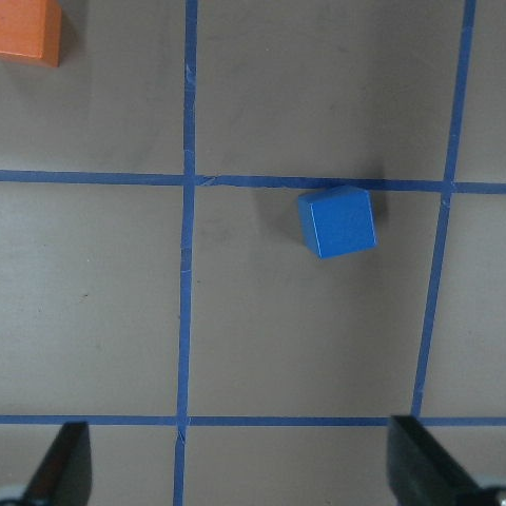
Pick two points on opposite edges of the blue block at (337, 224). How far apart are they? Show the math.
Real span ≈ 5.5 cm
Opposite edges: (330, 189), (344, 253)
Span in pixels = √((344 - 330)² + (253 - 189)²) = 66 px
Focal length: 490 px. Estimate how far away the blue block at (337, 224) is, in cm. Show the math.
Distance = focal length × real span / span in pixels = 490 × 5.5 / 66 = 40.8 cm
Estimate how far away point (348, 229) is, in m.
0.400
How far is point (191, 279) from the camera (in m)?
0.458
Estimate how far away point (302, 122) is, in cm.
43.0
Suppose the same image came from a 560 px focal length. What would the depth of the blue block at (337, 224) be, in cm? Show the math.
Distance = focal length × real span / span in pixels = 560 × 5.5 / 66 = 46.7 cm
